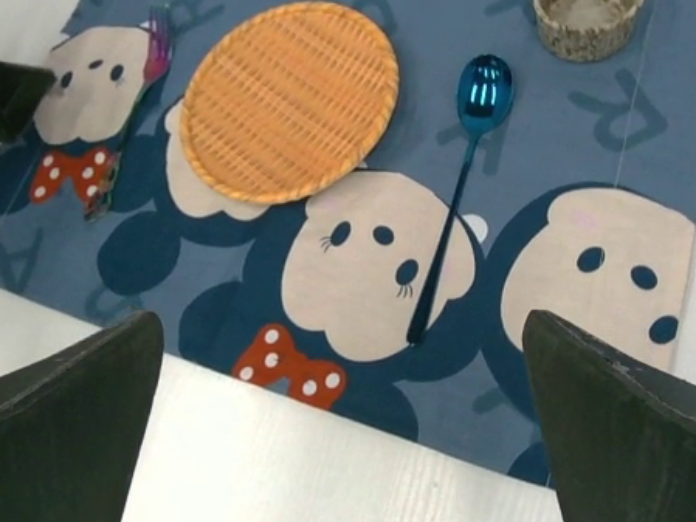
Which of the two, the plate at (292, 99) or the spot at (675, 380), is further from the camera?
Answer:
The plate at (292, 99) is the more distant one.
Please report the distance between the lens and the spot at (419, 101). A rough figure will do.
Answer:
About 0.45 m.
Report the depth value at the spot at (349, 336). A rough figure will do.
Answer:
0.41 m, roughly.
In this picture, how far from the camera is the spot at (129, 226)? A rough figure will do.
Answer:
The camera is 0.49 m from the spot at (129, 226).
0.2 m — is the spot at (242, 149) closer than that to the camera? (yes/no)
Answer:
no
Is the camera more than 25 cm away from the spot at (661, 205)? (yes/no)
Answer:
yes
